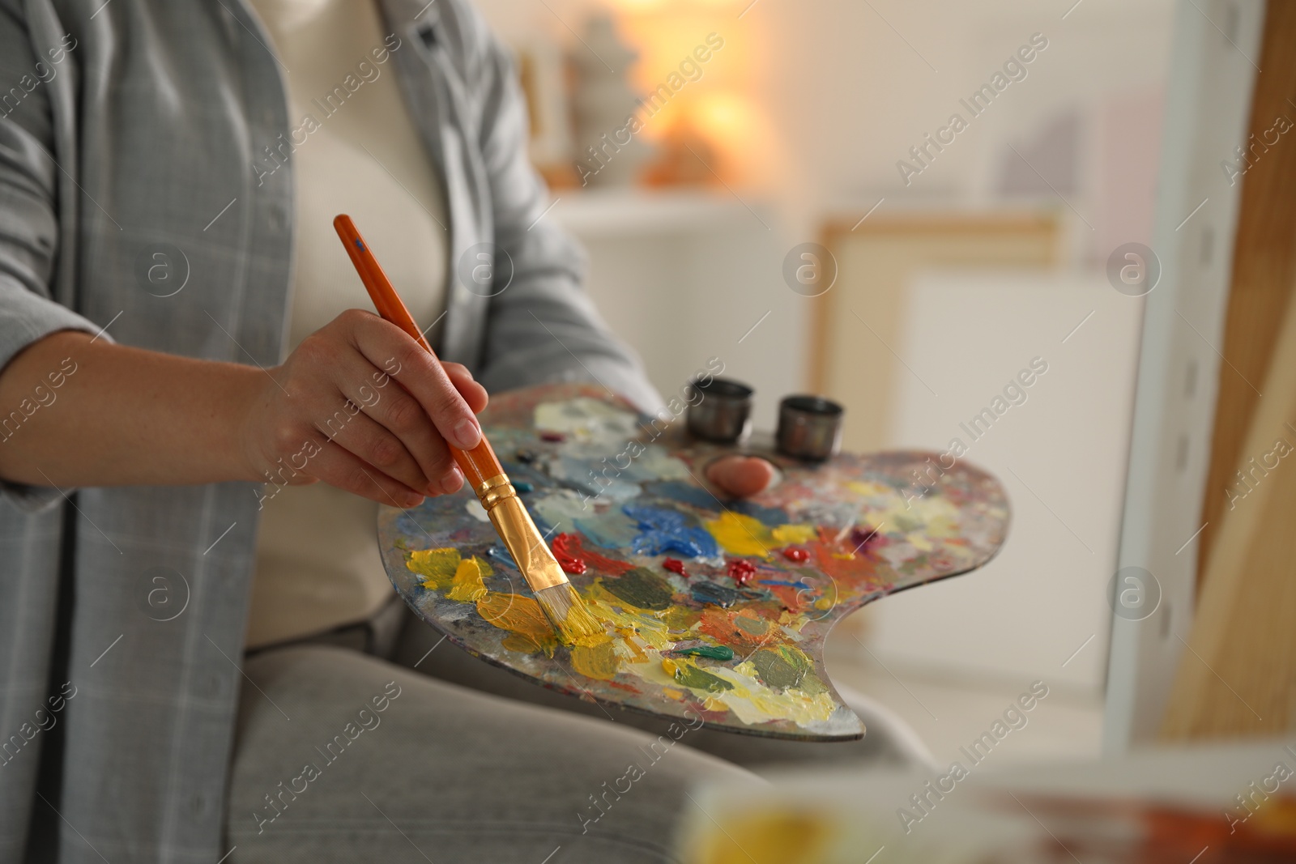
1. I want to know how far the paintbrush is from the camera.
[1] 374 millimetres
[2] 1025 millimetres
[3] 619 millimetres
3
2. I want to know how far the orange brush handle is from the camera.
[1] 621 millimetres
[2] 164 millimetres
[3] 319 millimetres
1
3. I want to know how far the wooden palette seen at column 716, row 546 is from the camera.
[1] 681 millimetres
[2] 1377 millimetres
1
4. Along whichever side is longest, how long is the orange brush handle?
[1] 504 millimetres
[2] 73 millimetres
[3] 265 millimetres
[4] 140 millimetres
4
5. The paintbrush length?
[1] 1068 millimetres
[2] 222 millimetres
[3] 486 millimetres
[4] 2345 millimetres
2
